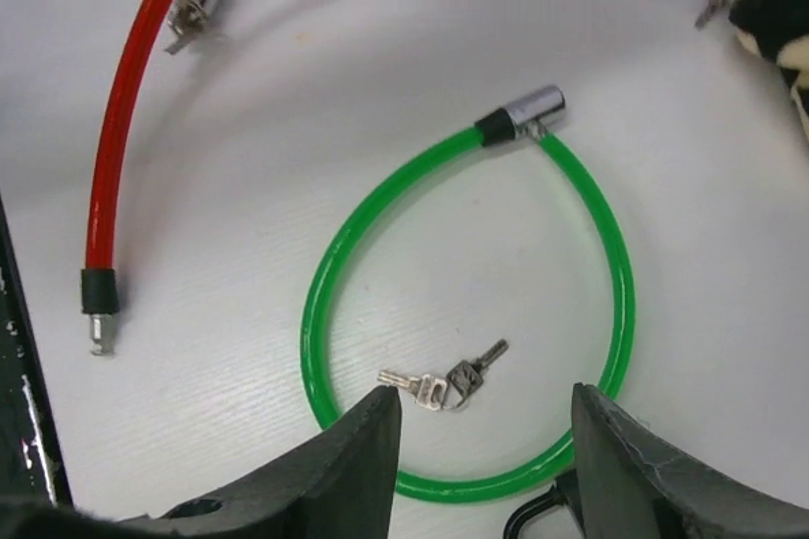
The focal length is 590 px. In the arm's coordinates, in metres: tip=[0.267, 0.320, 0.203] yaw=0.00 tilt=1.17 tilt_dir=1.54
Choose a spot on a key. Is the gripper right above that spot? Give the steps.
Key: at (424, 388)
Spot straight below the gripper: (465, 453)
Offset right in the picture ≈ -0.023 m
Offset up in the picture ≈ 0.036 m
Picture right, in the arm's axes = (cos(yaw), sin(yaw)) = (cos(0.00), sin(0.00)) = (1.000, 0.000)
Picture up, in the arm's axes = (-sin(yaw), cos(yaw)) = (0.000, 1.000)
Move = offset right * picture right + offset up * picture up = -0.023 * (1.000, 0.000) + 0.036 * (0.000, 1.000) = (-0.023, 0.036) m
New position = tip + move = (0.267, 0.320) + (-0.023, 0.036) = (0.244, 0.356) m
Length of the move = sqrt((-0.023)^2 + 0.036^2) = 0.043 m
Lined up (within 0.02 m)? 0.043 >= 0.02, so no
